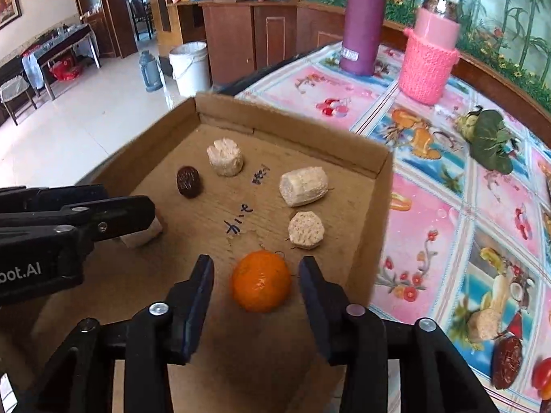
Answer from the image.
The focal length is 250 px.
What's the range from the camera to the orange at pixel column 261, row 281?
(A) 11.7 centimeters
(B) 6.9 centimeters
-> A
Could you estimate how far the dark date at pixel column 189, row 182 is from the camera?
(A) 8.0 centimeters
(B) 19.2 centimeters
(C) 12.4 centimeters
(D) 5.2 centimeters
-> B
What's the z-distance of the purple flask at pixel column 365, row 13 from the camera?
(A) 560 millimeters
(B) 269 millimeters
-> B
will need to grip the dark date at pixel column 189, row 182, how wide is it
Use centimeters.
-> 2.1 centimeters
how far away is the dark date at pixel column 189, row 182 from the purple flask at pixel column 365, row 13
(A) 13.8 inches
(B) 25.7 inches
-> A
